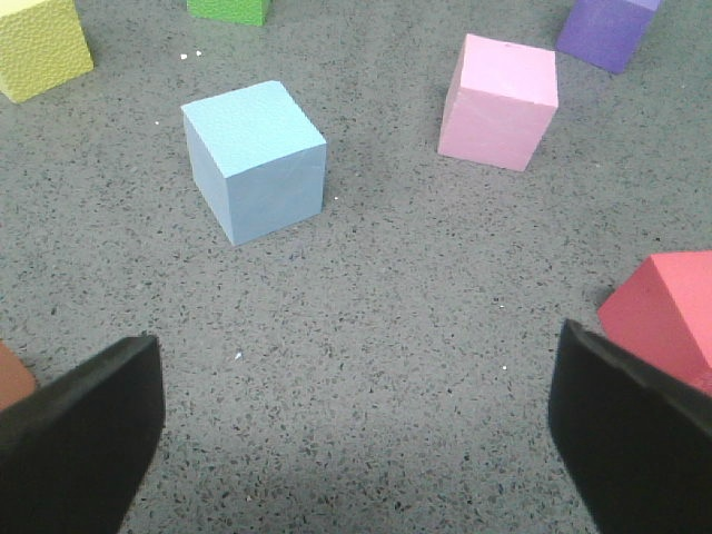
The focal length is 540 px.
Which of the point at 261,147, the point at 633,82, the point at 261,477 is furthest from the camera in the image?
the point at 633,82

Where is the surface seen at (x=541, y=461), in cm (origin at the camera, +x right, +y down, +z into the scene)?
(9.0, 10.7, 26.8)

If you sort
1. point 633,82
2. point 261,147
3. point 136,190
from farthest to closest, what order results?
point 633,82
point 136,190
point 261,147

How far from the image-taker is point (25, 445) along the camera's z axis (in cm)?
6.1

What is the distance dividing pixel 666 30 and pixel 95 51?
505 millimetres

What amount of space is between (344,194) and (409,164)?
0.055 meters

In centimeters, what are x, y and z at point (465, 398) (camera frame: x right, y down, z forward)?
(5.6, 8.1, 28.3)

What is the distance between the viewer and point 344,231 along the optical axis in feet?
1.109

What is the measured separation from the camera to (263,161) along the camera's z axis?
0.927 feet

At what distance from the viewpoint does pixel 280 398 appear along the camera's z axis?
10.70 inches

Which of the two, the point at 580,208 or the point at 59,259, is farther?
the point at 580,208

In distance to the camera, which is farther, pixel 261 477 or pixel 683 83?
pixel 683 83

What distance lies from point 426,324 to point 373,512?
0.330 feet

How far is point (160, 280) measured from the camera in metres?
0.303

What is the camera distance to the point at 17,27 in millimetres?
340

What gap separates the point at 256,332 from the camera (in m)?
0.291

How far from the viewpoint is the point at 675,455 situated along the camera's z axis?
69 mm

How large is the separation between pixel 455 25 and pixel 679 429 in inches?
18.68

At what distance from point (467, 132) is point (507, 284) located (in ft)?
0.352

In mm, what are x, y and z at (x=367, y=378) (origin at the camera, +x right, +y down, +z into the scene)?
(6, 71, 283)

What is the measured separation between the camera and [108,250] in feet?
1.021

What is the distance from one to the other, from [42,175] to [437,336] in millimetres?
257

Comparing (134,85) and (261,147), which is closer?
(261,147)
